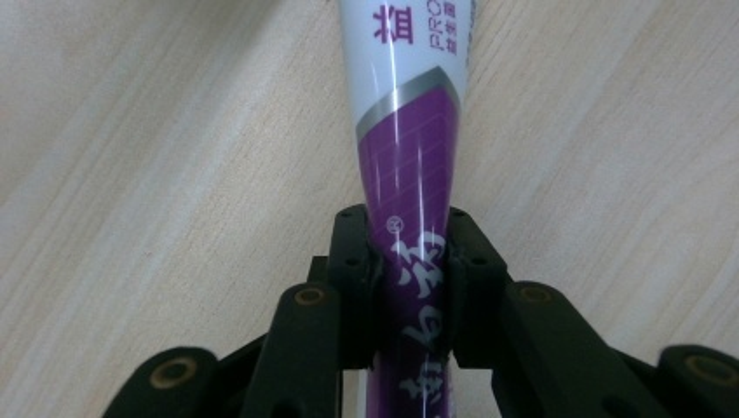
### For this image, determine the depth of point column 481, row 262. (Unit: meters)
Around 0.072 m.

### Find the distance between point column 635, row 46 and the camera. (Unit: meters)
Around 0.106 m.

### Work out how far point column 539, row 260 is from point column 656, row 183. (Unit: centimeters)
Around 4.1 cm.

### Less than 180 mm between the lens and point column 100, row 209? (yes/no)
Yes.

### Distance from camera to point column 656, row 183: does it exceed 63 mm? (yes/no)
Yes.

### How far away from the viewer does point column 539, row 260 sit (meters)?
Around 0.112 m.

